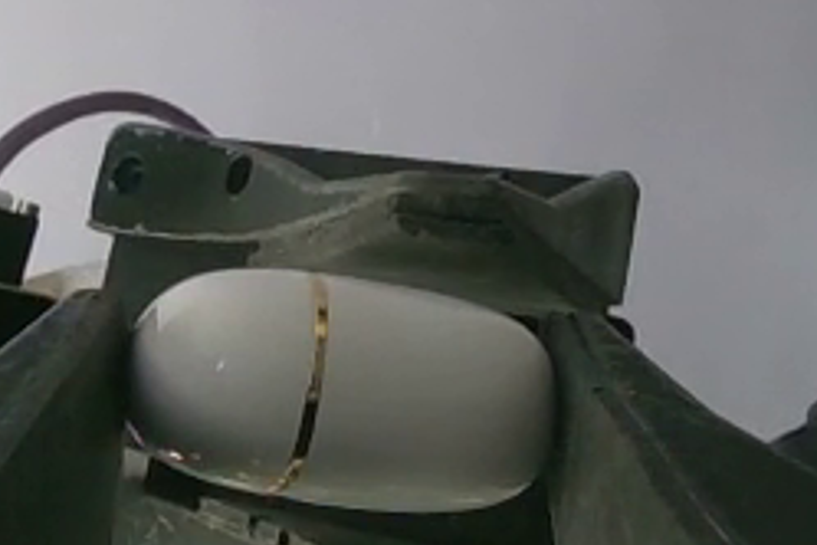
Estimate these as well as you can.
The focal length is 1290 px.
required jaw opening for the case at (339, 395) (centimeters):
2.3
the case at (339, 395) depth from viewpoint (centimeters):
13.0
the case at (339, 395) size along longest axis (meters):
0.045
